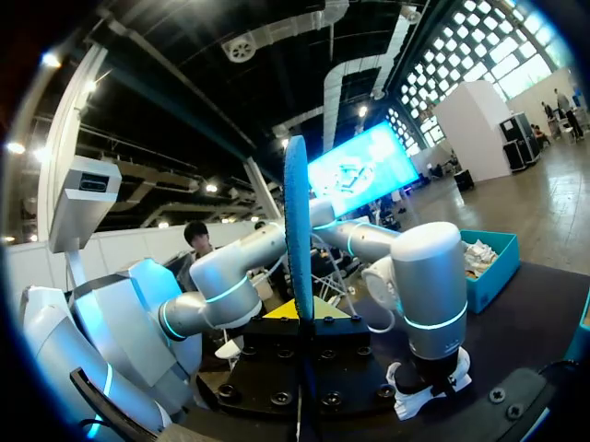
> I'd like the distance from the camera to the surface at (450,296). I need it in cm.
16.8 cm
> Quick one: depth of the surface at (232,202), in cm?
684.6 cm
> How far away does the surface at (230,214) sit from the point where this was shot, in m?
6.801 m
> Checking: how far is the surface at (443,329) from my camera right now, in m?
0.172 m
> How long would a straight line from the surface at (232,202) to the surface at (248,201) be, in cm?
60.6 cm
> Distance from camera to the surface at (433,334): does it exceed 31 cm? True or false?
false
